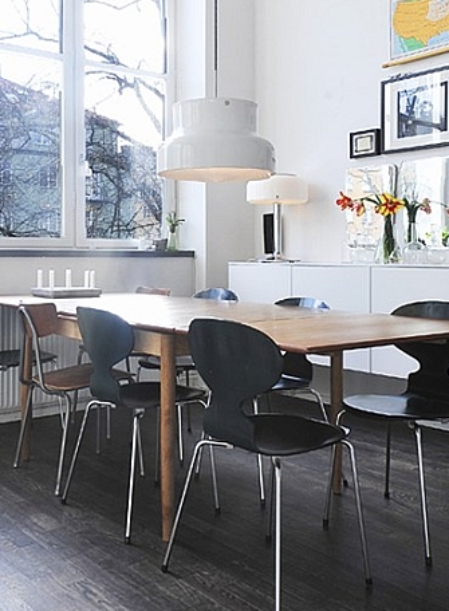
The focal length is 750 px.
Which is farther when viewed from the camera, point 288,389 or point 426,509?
point 288,389

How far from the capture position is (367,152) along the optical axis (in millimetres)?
4838

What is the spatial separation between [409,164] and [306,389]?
1732mm

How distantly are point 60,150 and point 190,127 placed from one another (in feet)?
7.47

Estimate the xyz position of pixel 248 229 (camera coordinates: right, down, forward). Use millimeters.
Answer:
(190, -602, 5858)

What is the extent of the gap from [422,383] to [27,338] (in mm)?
1976

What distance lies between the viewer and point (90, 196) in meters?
5.36

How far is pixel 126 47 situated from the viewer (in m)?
5.51

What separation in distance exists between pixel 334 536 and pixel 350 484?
2.06 ft

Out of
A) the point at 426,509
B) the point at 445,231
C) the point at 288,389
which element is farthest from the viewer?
the point at 445,231

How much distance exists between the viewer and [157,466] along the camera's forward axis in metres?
3.72

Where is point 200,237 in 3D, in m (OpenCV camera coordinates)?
(-0.18, -0.51, 5.59)

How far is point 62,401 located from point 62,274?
1.13 meters

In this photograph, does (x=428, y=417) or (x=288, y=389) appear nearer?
(x=428, y=417)

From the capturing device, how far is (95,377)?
3.07 metres

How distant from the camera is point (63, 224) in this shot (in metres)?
5.21

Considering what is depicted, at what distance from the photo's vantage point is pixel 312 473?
12.0 feet

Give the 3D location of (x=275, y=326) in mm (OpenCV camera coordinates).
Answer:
(191, 74, 2840)

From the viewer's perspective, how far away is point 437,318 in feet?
10.7

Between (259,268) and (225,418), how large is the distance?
2772mm

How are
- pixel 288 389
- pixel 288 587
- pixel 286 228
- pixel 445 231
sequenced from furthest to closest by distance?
pixel 286 228, pixel 445 231, pixel 288 389, pixel 288 587

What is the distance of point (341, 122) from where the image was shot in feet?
16.6

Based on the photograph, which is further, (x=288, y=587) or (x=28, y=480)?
(x=28, y=480)
